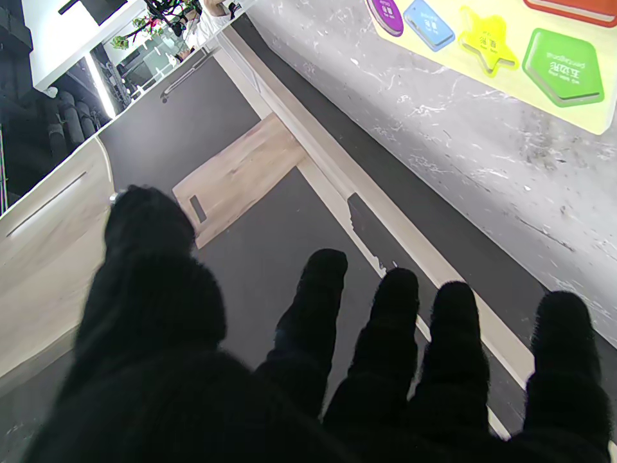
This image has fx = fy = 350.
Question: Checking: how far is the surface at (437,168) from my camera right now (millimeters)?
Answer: 486 mm

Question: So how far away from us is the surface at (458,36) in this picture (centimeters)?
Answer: 23.2 cm

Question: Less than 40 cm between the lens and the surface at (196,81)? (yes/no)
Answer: no

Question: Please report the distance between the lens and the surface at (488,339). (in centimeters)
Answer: 47.6 cm

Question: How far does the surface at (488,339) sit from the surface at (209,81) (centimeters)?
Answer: 92.3 cm

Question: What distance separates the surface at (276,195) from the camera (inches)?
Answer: 28.8 in

